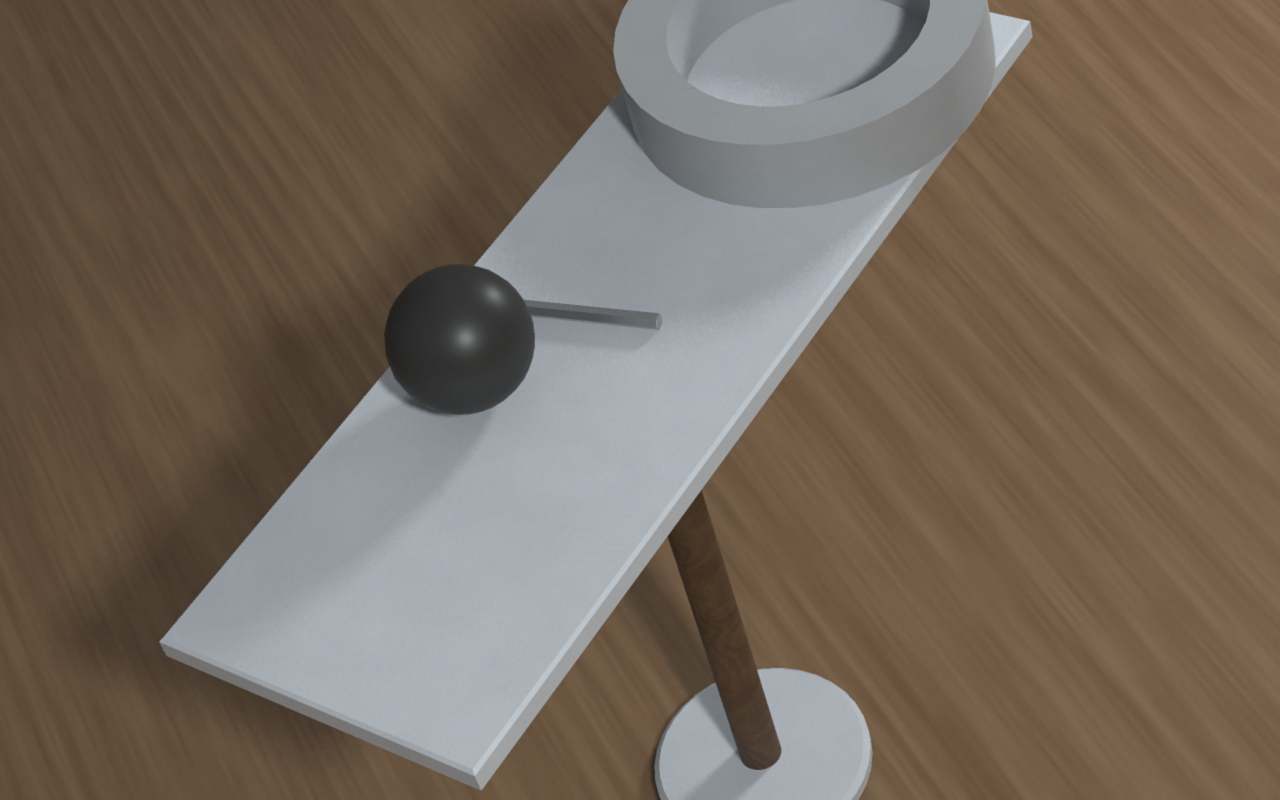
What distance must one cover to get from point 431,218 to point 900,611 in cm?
29.6

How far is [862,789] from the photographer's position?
35.04 inches

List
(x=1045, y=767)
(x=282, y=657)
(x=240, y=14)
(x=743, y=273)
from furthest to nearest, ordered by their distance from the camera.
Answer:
(x=240, y=14) > (x=1045, y=767) > (x=743, y=273) > (x=282, y=657)

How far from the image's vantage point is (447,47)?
1205 millimetres

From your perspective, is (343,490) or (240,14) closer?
(343,490)

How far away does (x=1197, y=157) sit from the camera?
105.7 cm

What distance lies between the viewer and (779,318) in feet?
2.43

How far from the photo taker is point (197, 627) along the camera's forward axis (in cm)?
71.0

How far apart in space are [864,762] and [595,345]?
0.21 metres

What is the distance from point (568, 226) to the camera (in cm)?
78.3

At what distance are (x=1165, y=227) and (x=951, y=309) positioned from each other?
0.283 ft

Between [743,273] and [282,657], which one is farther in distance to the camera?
[743,273]

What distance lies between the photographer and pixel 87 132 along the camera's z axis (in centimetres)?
122.0

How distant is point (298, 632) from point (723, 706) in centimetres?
21.5

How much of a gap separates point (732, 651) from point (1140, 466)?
0.616 feet

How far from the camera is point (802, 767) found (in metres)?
0.90

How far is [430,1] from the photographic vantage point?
48.43 inches

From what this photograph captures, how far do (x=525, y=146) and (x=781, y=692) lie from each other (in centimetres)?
32.1

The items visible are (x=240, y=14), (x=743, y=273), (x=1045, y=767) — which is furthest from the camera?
(x=240, y=14)

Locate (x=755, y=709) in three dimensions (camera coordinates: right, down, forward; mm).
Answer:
(37, 98, 876)

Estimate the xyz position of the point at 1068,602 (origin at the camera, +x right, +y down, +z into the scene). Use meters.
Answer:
(0.143, 0.068, 0.927)

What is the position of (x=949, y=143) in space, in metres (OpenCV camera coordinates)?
(0.086, -0.071, 0.770)
